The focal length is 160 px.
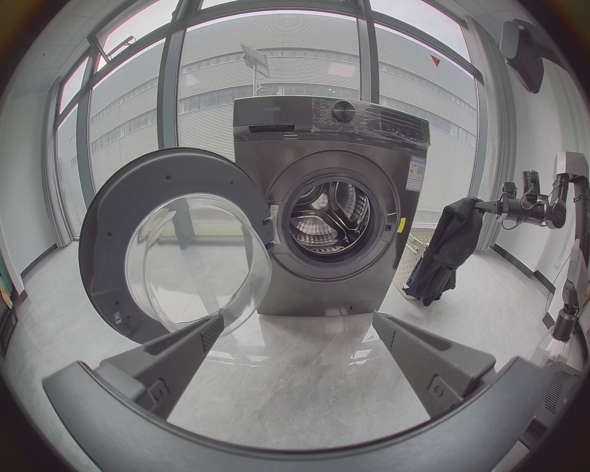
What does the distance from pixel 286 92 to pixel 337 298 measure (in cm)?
129.5

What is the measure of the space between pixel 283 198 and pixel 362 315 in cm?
68.0

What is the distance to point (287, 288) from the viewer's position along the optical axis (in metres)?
0.619

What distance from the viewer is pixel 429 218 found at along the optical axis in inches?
53.59

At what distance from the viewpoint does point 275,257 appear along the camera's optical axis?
55.9 centimetres

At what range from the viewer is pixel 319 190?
2.218ft

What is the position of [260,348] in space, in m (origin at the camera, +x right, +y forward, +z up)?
(-0.149, 0.564, -0.467)

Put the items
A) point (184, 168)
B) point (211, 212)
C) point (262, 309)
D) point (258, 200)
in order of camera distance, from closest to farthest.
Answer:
point (184, 168), point (211, 212), point (258, 200), point (262, 309)

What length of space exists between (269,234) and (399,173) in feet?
1.436

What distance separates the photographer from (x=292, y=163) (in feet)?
1.366

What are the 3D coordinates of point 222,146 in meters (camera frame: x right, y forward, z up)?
(-0.558, 1.044, 0.669)

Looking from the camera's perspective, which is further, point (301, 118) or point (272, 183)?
point (272, 183)

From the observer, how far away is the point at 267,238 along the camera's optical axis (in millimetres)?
455

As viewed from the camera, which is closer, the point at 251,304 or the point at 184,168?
the point at 184,168

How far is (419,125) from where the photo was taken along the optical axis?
0.350m

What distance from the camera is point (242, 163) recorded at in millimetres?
413

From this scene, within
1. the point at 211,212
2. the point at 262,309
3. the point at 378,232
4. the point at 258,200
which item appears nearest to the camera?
the point at 211,212

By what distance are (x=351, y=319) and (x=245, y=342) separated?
19.74 inches

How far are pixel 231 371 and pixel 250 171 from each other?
2.319 feet

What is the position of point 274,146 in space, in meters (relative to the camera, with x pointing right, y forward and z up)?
(-0.058, 0.394, 0.239)

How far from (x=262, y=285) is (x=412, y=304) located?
880 millimetres

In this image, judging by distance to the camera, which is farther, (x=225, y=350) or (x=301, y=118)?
(x=225, y=350)

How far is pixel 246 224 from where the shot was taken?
0.328 meters
